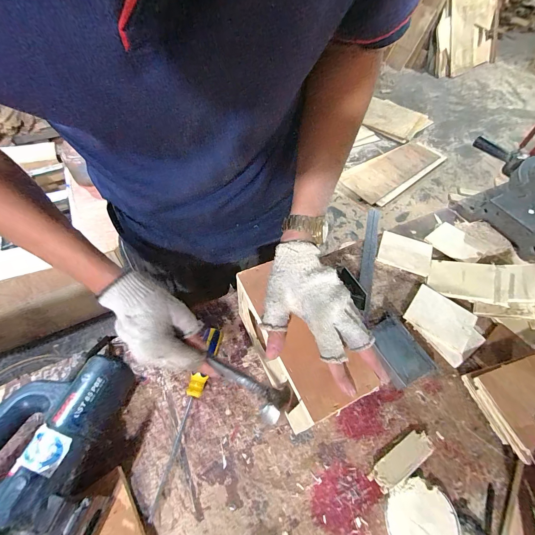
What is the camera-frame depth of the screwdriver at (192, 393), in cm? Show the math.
Edge pixels: (215, 328), (150, 523)
Physical size parallel to the image plane ≈ 29.3 cm
Apparent size = √((215 - 150)² + (523 - 328)²) = 206 px
Focal length ≈ 280 px
Depth = focal length · physical size / apparent size = 280 · 29.3 / 206 = 39.8 cm
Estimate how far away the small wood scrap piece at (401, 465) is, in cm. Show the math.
Edge pixels: (376, 483), (428, 436)
Physical size parallel to the image plane ≈ 9.2 cm
Apparent size = √((428 - 376)² + (483 - 436)²) = 70 px
Depth = focal length · physical size / apparent size = 280 · 9.2 / 70 = 36.8 cm
